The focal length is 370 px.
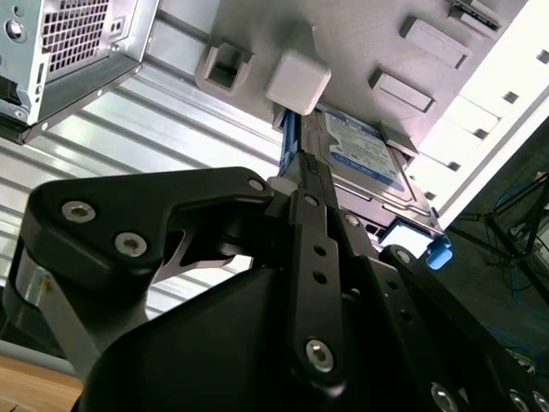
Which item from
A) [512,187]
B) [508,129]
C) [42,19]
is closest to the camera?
[42,19]

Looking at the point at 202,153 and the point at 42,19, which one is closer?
the point at 42,19

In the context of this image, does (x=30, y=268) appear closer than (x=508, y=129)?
Yes

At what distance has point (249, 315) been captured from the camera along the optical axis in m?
0.075

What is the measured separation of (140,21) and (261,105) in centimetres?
12.2

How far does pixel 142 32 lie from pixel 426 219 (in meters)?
0.270

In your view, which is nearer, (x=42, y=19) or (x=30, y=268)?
(x=30, y=268)

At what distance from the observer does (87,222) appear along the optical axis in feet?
0.243

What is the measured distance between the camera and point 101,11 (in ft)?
0.795

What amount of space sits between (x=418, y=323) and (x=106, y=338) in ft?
0.214

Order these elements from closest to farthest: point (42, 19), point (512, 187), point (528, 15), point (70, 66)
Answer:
point (42, 19), point (70, 66), point (528, 15), point (512, 187)

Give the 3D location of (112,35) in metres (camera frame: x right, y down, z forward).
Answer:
(-0.124, -0.130, 0.278)

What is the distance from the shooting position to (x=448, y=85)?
318 millimetres

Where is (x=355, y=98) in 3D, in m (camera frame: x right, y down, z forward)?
(0.074, -0.098, 0.330)

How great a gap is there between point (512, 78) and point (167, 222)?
13.89 inches

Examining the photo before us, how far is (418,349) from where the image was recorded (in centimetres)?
7.4

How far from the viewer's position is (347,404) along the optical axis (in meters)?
0.066

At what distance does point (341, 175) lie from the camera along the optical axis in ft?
0.726

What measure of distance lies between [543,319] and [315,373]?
2.014 m

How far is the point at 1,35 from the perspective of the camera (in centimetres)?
16.2

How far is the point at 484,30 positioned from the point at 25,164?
0.452 metres

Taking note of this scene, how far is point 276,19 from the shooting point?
300 mm

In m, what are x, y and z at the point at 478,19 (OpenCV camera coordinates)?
(0.154, -0.140, 0.270)
